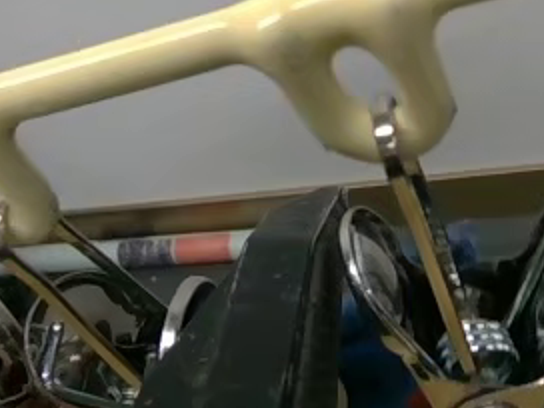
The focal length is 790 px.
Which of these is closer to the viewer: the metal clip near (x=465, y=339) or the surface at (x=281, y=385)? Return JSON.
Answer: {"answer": "surface at (x=281, y=385)"}
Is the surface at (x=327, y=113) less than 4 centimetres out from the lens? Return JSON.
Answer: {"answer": false}
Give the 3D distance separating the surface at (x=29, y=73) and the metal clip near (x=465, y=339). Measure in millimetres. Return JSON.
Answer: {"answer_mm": 64}
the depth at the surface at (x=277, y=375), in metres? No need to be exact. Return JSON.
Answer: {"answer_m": 0.07}
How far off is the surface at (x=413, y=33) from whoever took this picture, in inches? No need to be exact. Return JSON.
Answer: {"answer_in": 3}
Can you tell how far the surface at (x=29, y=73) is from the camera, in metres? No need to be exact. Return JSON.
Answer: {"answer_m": 0.10}
